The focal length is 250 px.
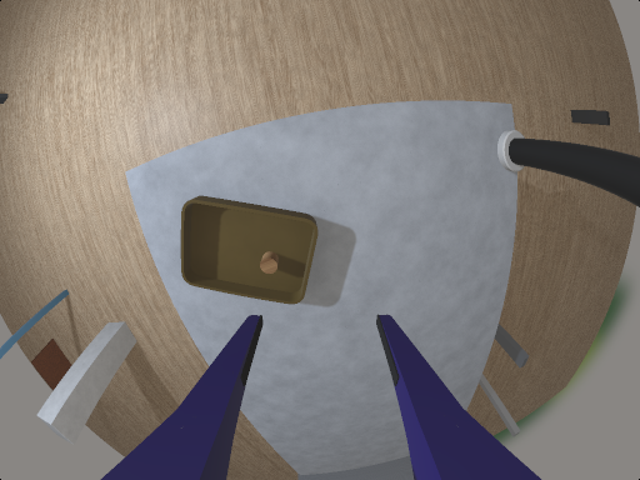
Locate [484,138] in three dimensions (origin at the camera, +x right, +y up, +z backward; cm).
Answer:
(32.8, 20.3, -39.2)

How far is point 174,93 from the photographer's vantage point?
85.8 centimetres

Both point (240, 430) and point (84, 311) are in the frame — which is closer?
point (84, 311)

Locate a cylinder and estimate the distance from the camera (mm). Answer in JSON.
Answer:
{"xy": [269, 263], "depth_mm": 415}

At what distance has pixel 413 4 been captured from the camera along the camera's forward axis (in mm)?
765

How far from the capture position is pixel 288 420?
2.100 feet

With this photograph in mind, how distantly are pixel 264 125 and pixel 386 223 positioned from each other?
10.69 inches

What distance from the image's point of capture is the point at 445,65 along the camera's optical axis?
889 millimetres

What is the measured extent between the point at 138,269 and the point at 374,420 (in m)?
1.368

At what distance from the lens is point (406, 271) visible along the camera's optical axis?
47.7cm

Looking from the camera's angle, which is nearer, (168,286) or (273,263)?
(273,263)

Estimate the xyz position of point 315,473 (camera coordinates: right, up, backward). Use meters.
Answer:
(-0.022, -1.181, -0.865)

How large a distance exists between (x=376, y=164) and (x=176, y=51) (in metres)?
1.133

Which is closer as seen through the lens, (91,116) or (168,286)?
(168,286)

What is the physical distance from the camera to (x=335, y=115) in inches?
14.54

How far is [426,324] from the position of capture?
0.532 metres

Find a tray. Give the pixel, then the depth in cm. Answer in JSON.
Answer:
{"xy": [240, 248], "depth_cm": 43.2}

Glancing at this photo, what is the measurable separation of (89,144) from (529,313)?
3.290m

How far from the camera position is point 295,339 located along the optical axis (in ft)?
1.691
